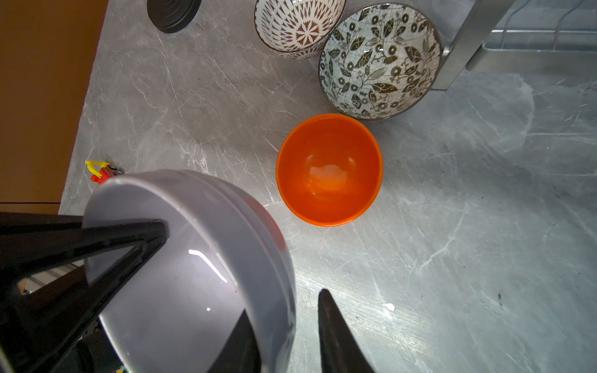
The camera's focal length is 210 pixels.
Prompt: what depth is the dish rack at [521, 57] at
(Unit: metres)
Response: 0.176 metres.

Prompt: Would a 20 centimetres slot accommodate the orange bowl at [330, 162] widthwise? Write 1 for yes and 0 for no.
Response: 1

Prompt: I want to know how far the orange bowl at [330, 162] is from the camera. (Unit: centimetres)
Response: 25.5 centimetres.

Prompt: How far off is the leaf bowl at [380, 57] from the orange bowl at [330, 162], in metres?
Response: 0.132 metres.

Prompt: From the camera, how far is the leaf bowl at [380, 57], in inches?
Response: 9.9 inches.

